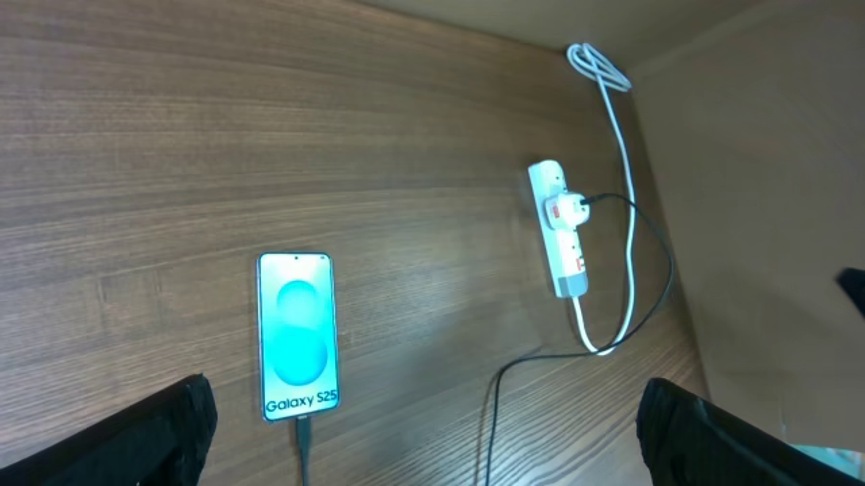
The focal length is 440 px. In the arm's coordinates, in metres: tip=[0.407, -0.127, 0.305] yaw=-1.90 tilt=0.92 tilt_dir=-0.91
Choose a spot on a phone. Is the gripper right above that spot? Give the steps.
Phone: pixel (299, 357)
Where the gripper would land: (192, 371)
Gap right in the picture ≈ 0.084 m
Gap up in the picture ≈ 0.014 m
Picture right, in the arm's axes = (cos(yaw), sin(yaw)) = (cos(-1.90), sin(-1.90)) = (-0.323, -0.946)
Picture up, in the arm's axes = (-sin(yaw), cos(yaw)) = (0.946, -0.323)
Move = gap right × picture right + gap up × picture up = 0.084 × (-0.323, -0.946) + 0.014 × (0.946, -0.323) = (-0.014, -0.084) m
New position = tip + move = (0.407, -0.127) + (-0.014, -0.084) = (0.393, -0.211) m
Distance to move = √((-0.014)² + (-0.084)²) = 0.085 m
Lined up (within 0.02 m)? 0.085 ≥ 0.02, so no
